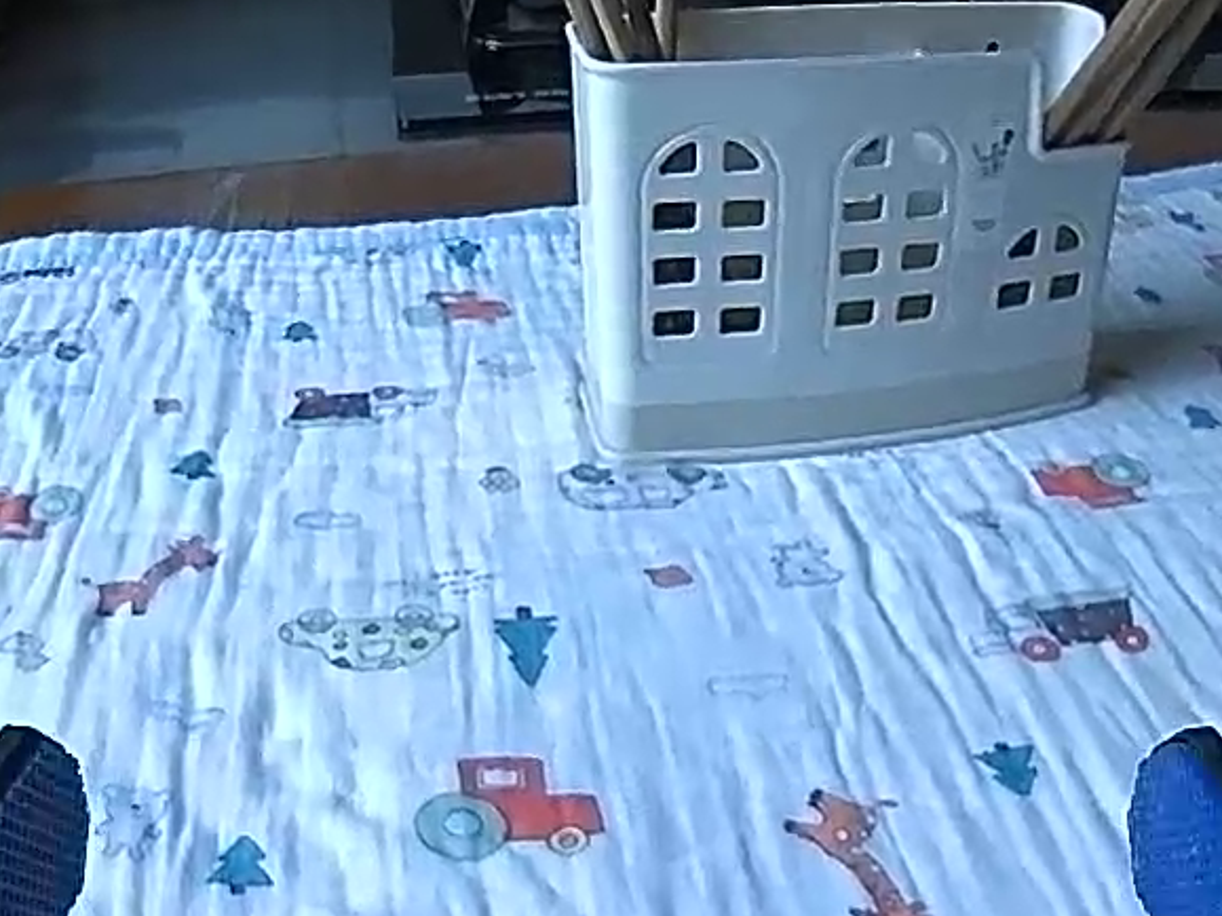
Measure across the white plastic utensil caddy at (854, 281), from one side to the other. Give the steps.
True size ~ 15.7 cm
Opposite edges: (842, 6), (862, 444)
Size in pixels = sqrt((862 - 842)**2 + (444 - 6)**2) = 438 px
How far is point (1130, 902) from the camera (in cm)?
27.8
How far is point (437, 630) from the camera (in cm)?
37.3
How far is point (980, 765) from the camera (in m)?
0.323
